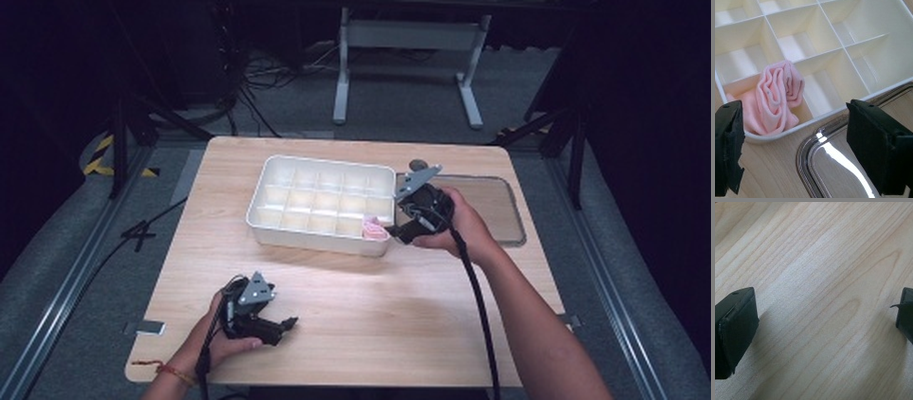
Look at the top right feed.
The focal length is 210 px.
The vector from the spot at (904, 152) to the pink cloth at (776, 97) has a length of 10.9 centimetres.
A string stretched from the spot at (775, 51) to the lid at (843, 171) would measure 14.5 centimetres.
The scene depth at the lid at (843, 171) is 22.5 centimetres.
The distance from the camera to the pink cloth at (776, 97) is 16.3 centimetres.
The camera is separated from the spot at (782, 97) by 16.9 centimetres.
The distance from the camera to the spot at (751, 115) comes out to 17.3 centimetres.
